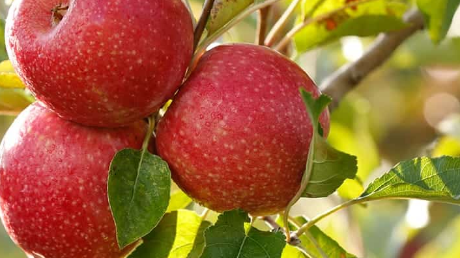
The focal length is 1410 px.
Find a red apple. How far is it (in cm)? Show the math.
Pixel: (239, 129)
Endpoints: (223, 209), (258, 46)
Span in pixels = sqrt((258 - 223)**2 + (209 - 46)**2) = 167 px
Physical span ~ 6.5 cm
Distance = focal length * physical span / span in pixels = 1410 * 6.5 / 167 = 54.9 cm
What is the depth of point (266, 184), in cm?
54.7
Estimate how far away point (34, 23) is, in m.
0.553
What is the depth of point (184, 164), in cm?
55.3
